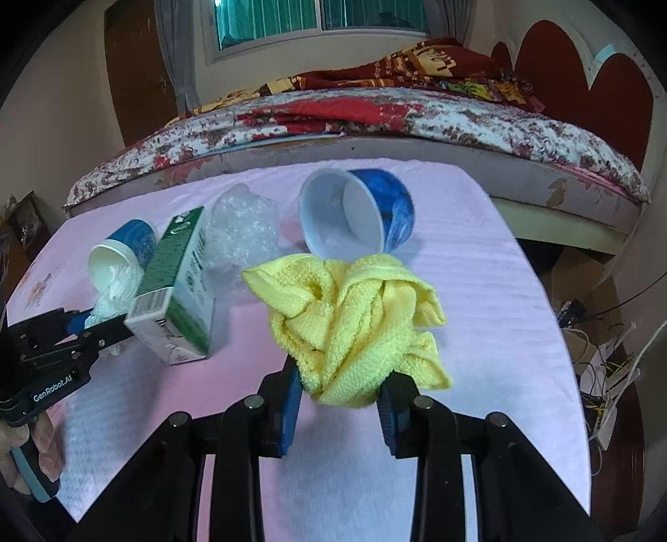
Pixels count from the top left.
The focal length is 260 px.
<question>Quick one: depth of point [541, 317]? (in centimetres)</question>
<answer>about 15.2 centimetres</answer>
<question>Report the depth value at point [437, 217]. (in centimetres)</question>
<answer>about 24.6 centimetres</answer>
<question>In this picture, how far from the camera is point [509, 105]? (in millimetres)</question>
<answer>about 720 millimetres</answer>
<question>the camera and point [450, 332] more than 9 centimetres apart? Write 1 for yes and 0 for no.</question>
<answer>1</answer>
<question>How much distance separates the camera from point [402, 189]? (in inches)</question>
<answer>about 6.6 inches</answer>
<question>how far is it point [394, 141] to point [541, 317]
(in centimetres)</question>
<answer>about 35.8 centimetres</answer>
